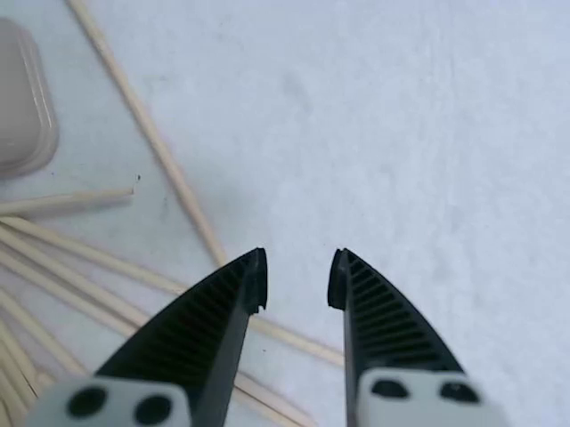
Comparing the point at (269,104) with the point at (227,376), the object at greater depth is the point at (269,104).
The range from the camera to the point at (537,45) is 0.183m.
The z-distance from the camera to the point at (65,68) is 0.190m.
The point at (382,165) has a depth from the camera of 0.186m.
